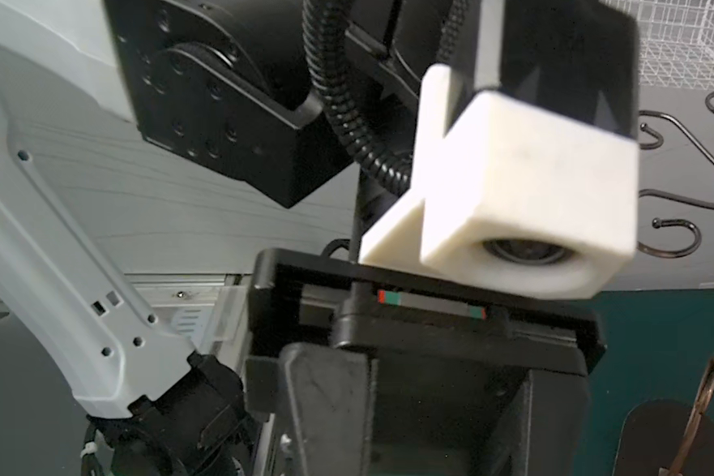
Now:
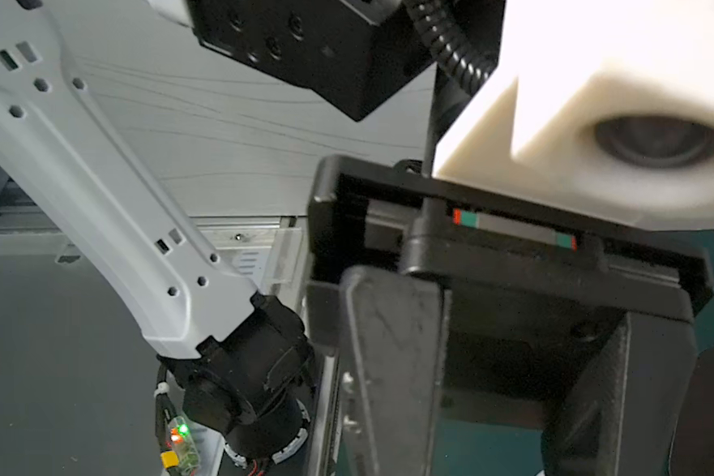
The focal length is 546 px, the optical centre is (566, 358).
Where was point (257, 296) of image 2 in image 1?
[194, 355]
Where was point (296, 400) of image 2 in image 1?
[231, 458]
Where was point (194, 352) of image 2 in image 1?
[125, 411]
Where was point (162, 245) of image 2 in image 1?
[98, 307]
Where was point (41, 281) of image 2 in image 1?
out of view
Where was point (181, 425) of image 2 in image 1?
out of view
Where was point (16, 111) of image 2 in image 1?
out of view
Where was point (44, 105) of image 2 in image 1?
out of view
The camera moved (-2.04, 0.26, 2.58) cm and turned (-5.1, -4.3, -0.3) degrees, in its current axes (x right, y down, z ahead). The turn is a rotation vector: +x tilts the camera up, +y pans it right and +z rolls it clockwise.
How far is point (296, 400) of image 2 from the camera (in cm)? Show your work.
Match in image 1: (231, 458)
Lens distortion: small
Corrected for the turn = (231, 458) rotated by (5.1, 4.3, 0.3) degrees = (288, 404)
Shift in x = 288 - 296 = -8 px, too small to triangulate
Depth by eye ~ 47.8 cm
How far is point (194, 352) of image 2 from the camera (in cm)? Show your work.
Match in image 1: (125, 411)
Lens distortion: small
Corrected for the turn = (125, 411) rotated by (5.1, 4.3, 0.3) degrees = (190, 359)
Shift in y = 359 - 352 = 7 px, too small to triangulate
Depth by eye ~ 37.7 cm
